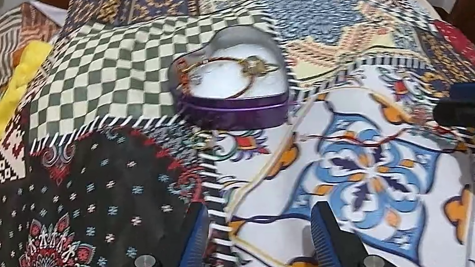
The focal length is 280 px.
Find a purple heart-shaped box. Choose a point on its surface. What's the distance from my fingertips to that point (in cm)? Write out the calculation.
Where the fingertips would meet: at (260, 212), depth ≈ 13.1 cm
Purple heart-shaped box: at (246, 111), depth ≈ 20.5 cm
Forward = object depth - fingertip depth = 20.5 - 13.1 = 7.4 cm
Right of the fingertips ≈ -1.1 cm
Down from the fingertips ≈ -5.5 cm
Straight-line distance = √(forward² + right² + down²) = √(7.4² + (-1.1)² + (-5.5)²) = 9.3 cm
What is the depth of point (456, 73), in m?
0.267
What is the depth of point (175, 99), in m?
0.213
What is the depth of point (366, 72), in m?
0.220
